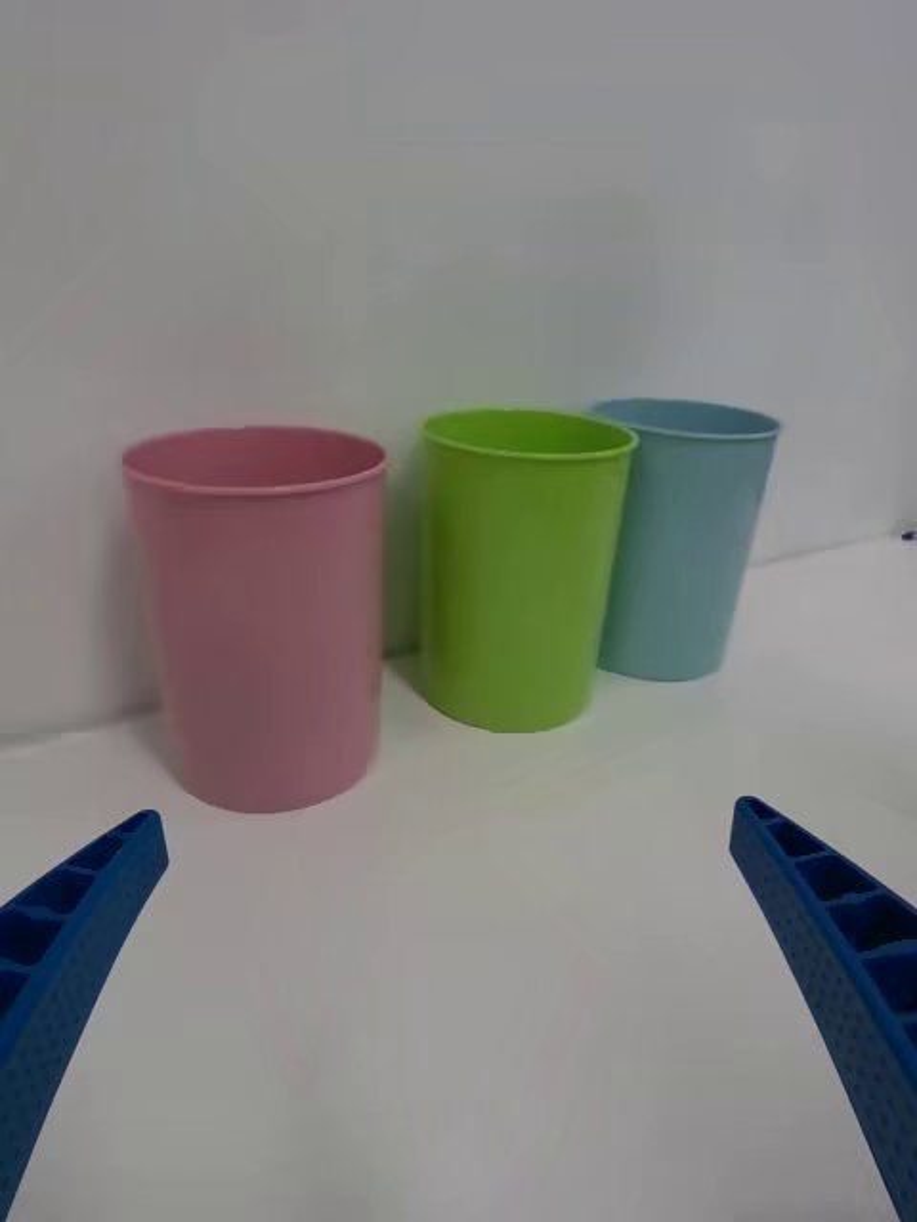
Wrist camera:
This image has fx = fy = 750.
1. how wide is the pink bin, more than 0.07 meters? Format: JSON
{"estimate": true}
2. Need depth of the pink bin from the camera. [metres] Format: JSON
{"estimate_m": 0.436}
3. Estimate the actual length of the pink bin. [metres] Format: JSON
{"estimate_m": 0.268}
